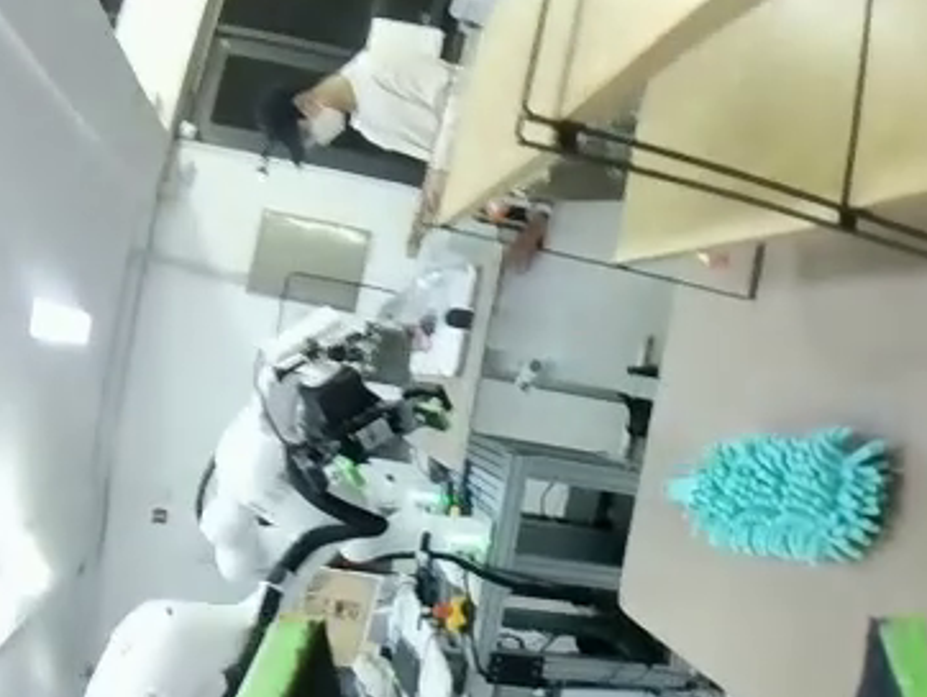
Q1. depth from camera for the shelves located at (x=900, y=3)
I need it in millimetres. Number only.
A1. 485

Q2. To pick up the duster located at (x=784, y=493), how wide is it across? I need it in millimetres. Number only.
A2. 106

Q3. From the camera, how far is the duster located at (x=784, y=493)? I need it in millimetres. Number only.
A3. 743

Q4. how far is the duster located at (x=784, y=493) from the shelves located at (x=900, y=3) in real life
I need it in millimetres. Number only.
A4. 402

